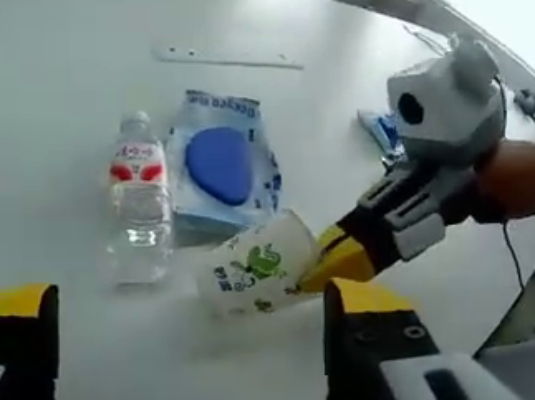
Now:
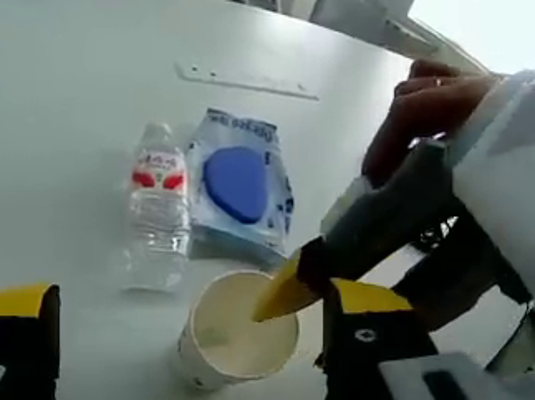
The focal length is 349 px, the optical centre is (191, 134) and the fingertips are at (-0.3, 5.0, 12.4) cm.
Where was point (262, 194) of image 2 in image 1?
[247, 173]
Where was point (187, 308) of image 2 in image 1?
[178, 298]
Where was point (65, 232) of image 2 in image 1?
[51, 233]
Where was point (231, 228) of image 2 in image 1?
[215, 213]
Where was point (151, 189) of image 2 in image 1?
[130, 182]
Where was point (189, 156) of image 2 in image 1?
[169, 142]
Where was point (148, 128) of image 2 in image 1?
[125, 118]
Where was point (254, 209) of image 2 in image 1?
[239, 190]
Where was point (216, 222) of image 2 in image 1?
[200, 208]
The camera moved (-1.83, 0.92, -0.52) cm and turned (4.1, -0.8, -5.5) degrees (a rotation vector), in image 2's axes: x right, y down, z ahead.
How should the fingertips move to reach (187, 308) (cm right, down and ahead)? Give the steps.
Match in image 1: (178, 298)
Lens distortion: too large to triangulate
Depth by eye ≈ 25.7 cm
Right of the camera ≈ -0.3 cm
Down from the camera ≈ 14.1 cm
Offset = (right, down, depth) − fingertips = (-0.3, 14.1, 25.7) − (-0.3, 5.0, 12.4) = (0.0, 9.1, 13.3) cm
Is that point where the fingertips would close? no
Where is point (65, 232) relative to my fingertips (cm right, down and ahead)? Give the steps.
Match in image 1: (51, 233)
Lens distortion: too large to triangulate
Depth by eye ≈ 28.1 cm
Right of the camera ≈ -11.0 cm
Down from the camera ≈ 8.6 cm
Offset = (right, down, depth) − fingertips = (-11.0, 8.6, 28.1) − (-0.3, 5.0, 12.4) = (-10.7, 3.6, 15.7) cm
Is that point where the fingertips would close? no
